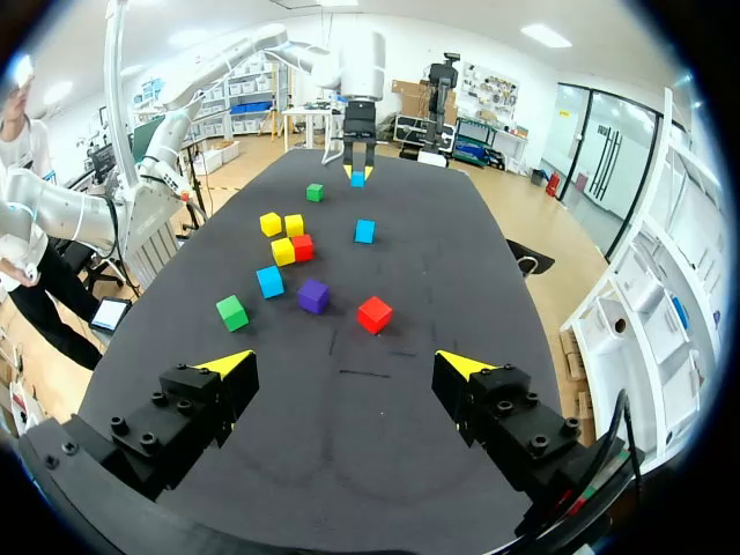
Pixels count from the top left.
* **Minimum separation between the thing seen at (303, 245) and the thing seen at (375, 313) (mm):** 132 mm
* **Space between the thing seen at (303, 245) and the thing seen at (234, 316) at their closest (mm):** 122 mm
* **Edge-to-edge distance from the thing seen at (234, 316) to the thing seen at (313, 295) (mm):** 70 mm
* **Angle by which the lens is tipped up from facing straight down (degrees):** 45 degrees
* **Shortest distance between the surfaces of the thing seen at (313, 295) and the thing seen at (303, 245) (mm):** 77 mm
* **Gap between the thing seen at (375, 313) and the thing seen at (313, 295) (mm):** 44 mm
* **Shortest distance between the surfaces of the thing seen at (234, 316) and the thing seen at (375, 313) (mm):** 139 mm
